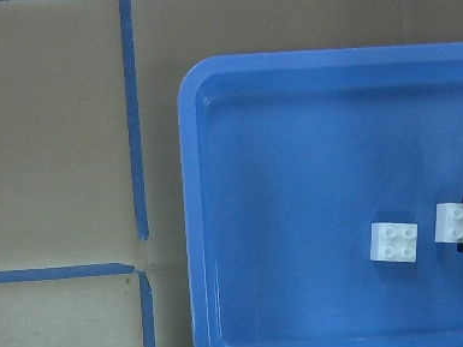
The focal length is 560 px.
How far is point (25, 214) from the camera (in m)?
0.484
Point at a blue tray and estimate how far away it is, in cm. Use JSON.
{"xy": [308, 147], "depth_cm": 48.6}
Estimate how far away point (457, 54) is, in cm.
45.6
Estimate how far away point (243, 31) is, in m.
0.486
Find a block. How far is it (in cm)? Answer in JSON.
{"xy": [393, 240], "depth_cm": 46.8}
